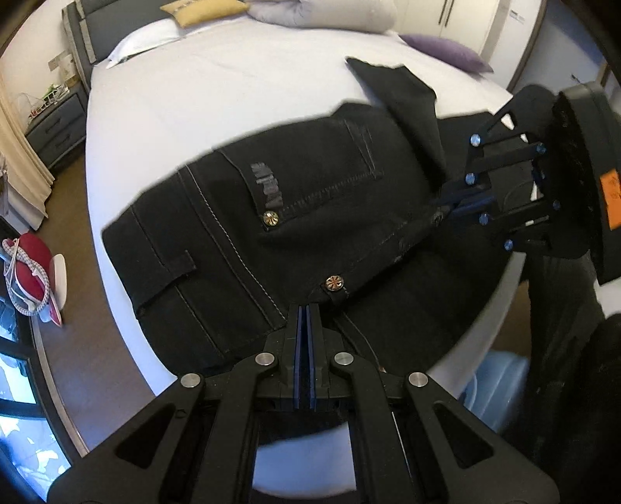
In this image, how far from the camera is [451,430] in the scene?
4.3 centimetres

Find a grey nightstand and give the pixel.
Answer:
[58,124]

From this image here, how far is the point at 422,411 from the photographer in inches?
1.81

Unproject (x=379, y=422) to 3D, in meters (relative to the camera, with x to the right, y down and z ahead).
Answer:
(0.017, 0.039, 0.043)

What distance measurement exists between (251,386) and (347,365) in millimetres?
29

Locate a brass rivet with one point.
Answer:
[334, 282]

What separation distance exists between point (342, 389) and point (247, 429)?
0.030 metres

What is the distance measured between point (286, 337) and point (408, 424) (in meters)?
0.052

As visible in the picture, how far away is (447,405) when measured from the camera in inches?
1.84

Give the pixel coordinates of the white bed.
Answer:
(232,89)

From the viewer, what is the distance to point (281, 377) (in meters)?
0.066

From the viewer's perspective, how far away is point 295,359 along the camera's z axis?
2.78 inches

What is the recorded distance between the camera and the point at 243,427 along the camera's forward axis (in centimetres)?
4.2

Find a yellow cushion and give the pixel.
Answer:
(202, 12)

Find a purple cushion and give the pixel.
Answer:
(446, 50)

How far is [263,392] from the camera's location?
59 millimetres

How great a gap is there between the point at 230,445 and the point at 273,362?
33 mm

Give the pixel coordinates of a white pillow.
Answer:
(147, 39)

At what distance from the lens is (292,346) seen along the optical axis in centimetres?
7.8

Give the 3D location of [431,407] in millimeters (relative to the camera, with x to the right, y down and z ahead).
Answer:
(33, 40, 47)
